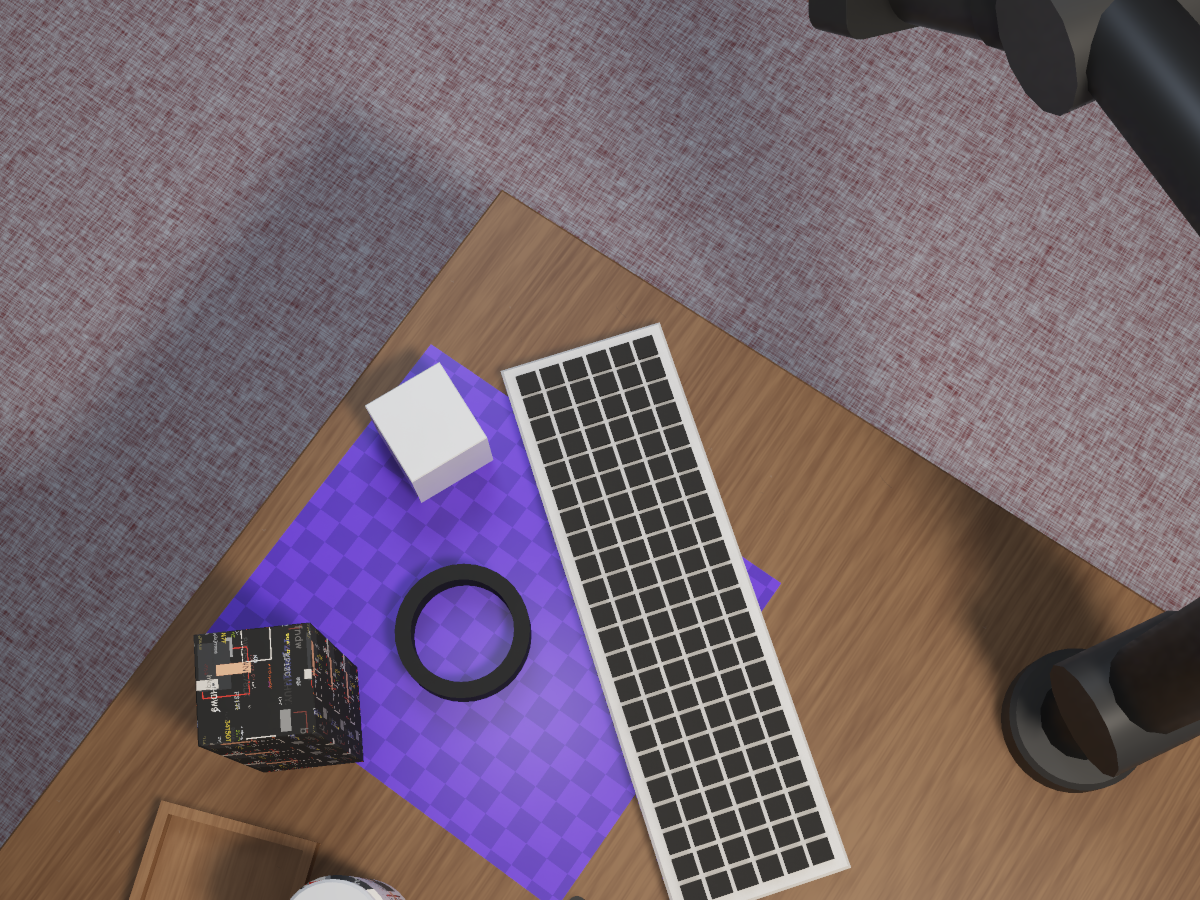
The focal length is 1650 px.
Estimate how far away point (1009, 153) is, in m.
2.019
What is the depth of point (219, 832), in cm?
119.7
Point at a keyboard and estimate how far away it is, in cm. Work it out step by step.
Position in the image: (673, 622)
Opposite edges: (589, 648), (754, 593)
Size in the image = sqrt((754 - 589)**2 + (648 - 593)**2) = 174 px
Actual size ~ 12.9 cm
Depth = focal length * actual size / size in the image = 1650 * 12.9 / 174 = 122.3 cm
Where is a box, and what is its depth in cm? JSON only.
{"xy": [277, 698], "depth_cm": 102.7}
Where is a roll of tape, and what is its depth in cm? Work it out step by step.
Position in the image: (441, 584)
Opposite edges: (415, 584), (511, 680)
Size in the image = sqrt((511 - 415)**2 + (680 - 584)**2) = 136 px
Actual size ~ 10.1 cm
Depth = focal length * actual size / size in the image = 1650 * 10.1 / 136 = 122.5 cm
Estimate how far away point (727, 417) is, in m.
1.281
